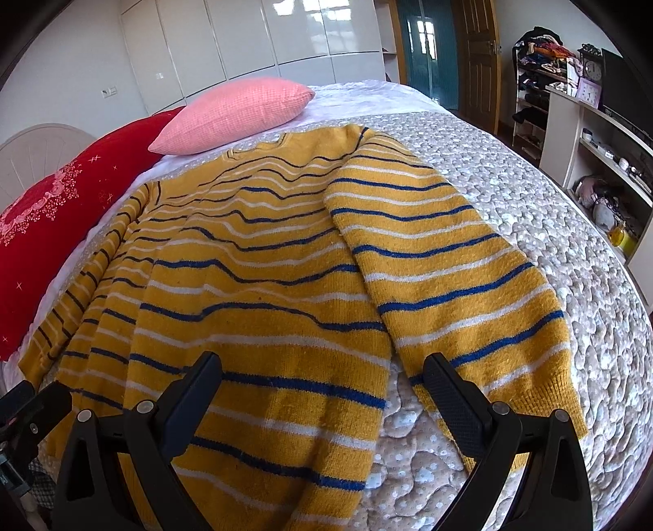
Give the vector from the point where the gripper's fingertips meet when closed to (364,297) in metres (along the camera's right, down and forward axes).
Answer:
(0.022, -0.026, 0.007)

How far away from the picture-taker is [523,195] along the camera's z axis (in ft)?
0.642

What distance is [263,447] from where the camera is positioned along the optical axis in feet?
0.288

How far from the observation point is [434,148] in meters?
0.284

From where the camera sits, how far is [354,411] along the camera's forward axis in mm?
94

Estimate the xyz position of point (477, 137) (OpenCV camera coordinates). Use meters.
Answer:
(0.257, -0.235, 0.310)

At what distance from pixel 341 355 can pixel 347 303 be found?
0.032m

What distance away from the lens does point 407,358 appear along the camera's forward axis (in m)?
0.114

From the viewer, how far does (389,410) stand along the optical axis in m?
0.104

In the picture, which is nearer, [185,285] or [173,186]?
[185,285]

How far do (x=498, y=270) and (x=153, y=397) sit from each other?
0.227 metres

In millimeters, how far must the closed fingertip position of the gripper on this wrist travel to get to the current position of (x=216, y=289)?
78

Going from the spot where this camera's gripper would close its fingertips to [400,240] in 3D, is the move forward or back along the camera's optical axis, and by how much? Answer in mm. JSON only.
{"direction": "forward", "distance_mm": 33}

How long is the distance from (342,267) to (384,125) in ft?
1.232

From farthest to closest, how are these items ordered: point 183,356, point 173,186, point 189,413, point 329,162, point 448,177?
point 173,186
point 329,162
point 448,177
point 183,356
point 189,413

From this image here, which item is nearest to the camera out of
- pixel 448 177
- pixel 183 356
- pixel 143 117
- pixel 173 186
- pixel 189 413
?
pixel 189 413

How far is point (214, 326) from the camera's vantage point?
0.129 metres

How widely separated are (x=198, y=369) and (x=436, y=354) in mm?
100

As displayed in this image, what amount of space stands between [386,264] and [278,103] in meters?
0.462

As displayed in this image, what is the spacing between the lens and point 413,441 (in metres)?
0.094

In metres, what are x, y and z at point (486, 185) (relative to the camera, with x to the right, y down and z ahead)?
(0.175, -0.100, 0.212)

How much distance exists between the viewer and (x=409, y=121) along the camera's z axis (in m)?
0.395

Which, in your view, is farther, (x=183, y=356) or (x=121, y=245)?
(x=121, y=245)

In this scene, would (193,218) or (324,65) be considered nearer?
(193,218)

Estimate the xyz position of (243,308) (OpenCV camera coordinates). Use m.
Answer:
(-0.044, 0.016, 0.133)

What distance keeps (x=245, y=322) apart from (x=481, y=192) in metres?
0.243

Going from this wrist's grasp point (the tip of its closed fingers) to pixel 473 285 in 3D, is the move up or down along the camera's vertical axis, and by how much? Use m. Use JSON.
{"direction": "up", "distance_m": 0.032}
